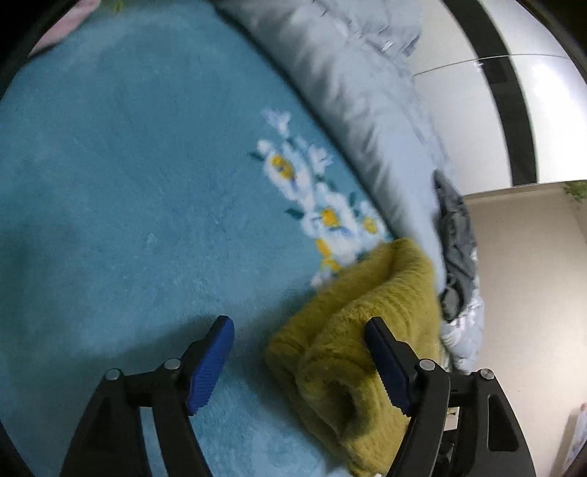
Estimate how far from the lens the point at <181, 275> is. Reply in plain English. Looks like 0.111 metres.
Depth-wise, the point at <342, 342> or the point at <461, 370>: which comes first? Reply in plain English. The point at <342, 342> is closer to the camera.
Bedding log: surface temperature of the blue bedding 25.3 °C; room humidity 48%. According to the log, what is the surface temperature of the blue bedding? The surface temperature of the blue bedding is 25.3 °C.
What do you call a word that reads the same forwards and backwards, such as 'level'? A palindrome
Please compare the blue blanket at <128, 183> and the point at <181, 128> and say which is nearer to the camera. Reply in plain English. The blue blanket at <128, 183> is in front.
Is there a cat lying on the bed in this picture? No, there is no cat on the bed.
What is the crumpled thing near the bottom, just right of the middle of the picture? It is a crumpled piece of yellowish-brown cloth.
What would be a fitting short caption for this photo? Gripper reaching for cloth on a bed
